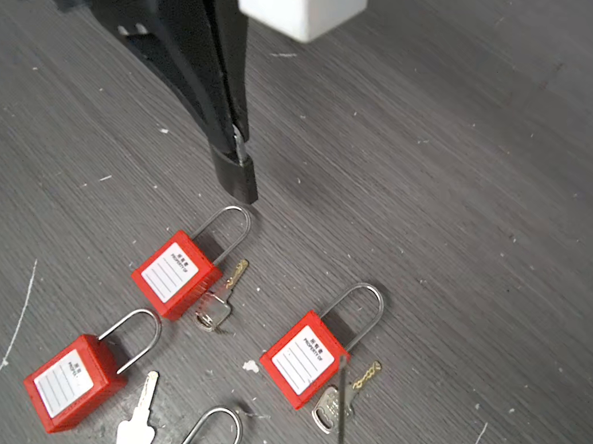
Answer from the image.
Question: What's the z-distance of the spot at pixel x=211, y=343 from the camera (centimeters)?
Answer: Approximately 27.0 cm.

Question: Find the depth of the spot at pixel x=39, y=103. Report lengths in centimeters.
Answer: 36.8 cm.

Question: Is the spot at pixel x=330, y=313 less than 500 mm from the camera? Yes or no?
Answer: yes

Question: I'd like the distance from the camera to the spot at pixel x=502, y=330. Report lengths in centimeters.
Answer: Maybe 24.0 cm.

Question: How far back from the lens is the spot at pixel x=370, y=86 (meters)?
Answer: Around 0.324 m.

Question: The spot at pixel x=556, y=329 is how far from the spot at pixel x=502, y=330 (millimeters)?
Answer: Around 36 mm.

